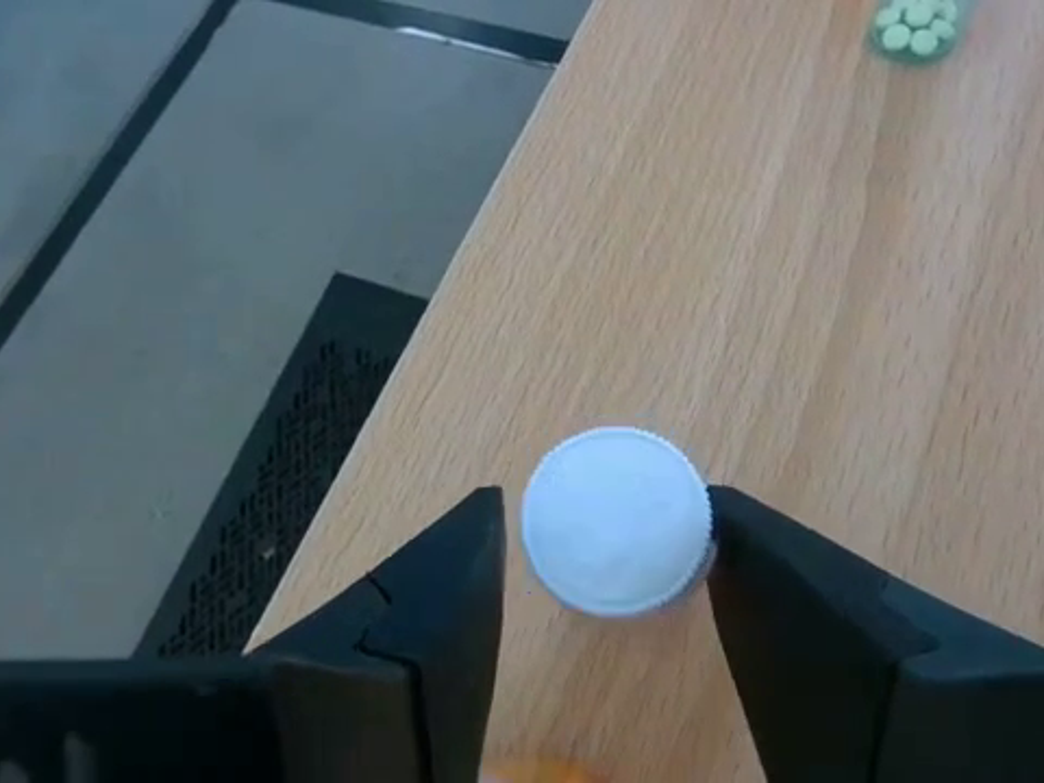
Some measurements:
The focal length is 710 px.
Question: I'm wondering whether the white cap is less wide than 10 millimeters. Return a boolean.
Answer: False

